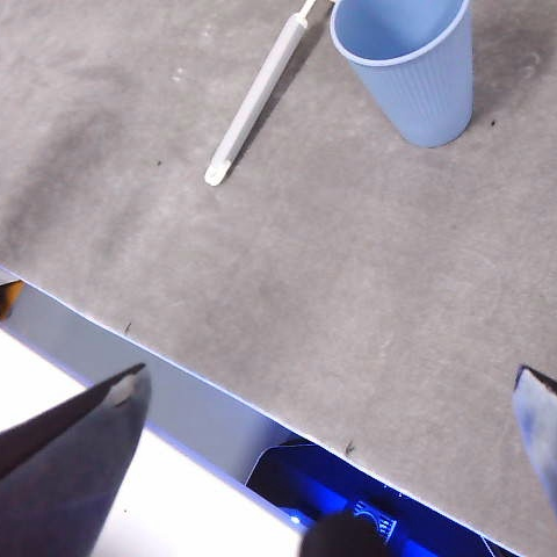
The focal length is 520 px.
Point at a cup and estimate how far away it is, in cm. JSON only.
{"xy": [420, 55], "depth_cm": 28.8}
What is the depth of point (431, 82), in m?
0.31
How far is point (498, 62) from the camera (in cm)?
39.1
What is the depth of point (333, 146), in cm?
42.3
